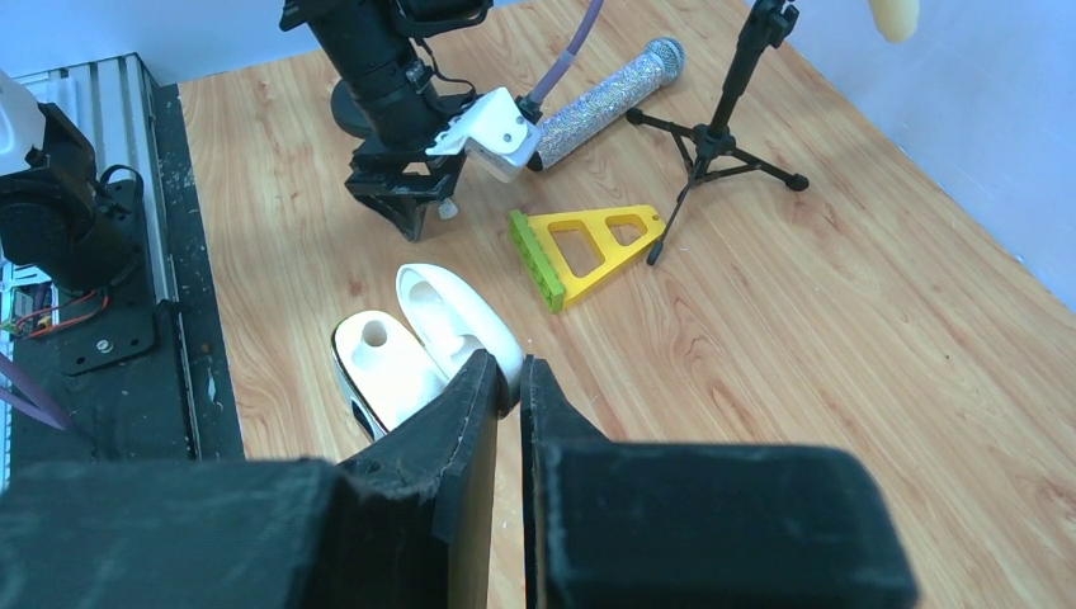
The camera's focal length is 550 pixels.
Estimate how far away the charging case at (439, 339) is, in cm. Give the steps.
Physical span ≈ 4.6 cm
Edges: (337, 367), (502, 322)
Span in pixels = √((502 − 337)² + (367 − 322)²) = 171 px
Distance = focal length × physical span / span in pixels = 550 × 4.6 / 171 = 14.8 cm
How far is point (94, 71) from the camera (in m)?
0.615
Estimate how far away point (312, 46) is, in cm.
70.5
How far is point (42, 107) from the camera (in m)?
0.376
